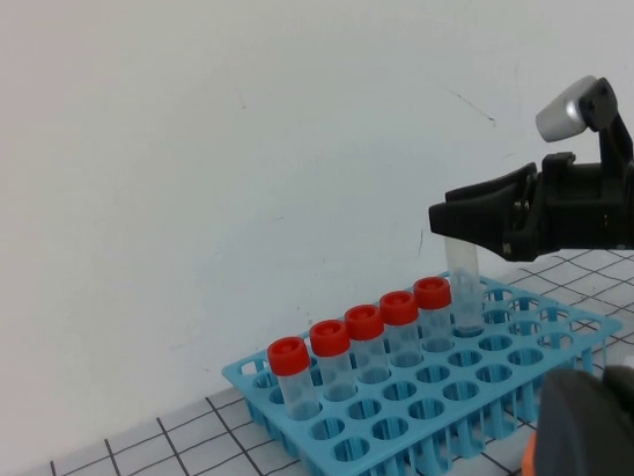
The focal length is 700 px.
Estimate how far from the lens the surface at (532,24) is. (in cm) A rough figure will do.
Approx. 75 centimetres
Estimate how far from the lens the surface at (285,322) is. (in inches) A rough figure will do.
Approx. 28 inches
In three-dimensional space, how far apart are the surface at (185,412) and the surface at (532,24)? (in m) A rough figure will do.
Approx. 0.54 metres
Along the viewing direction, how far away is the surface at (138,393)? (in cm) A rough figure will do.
Approx. 66 centimetres
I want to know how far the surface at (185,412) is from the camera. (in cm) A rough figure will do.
Approx. 68 centimetres
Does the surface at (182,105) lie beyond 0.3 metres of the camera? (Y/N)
Y
